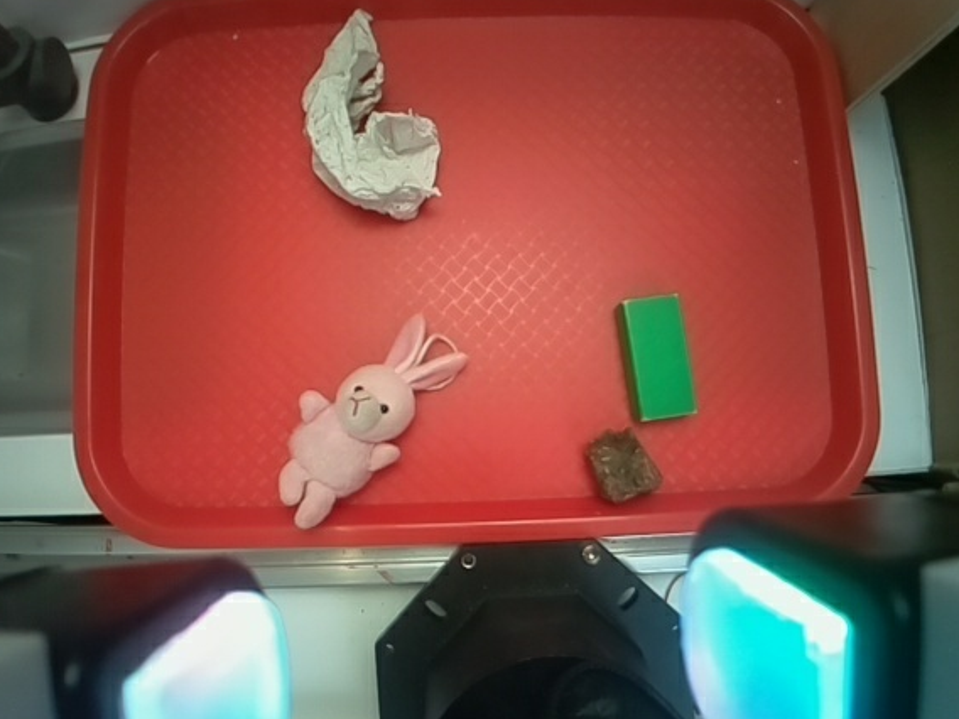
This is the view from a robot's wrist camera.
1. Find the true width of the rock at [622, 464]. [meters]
0.028
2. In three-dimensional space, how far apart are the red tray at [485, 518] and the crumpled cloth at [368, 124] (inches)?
7.9
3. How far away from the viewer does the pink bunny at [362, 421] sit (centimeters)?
25.6
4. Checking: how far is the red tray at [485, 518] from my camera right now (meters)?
0.274
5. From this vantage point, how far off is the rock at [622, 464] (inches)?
10.4
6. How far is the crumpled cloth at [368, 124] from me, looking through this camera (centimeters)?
26.7
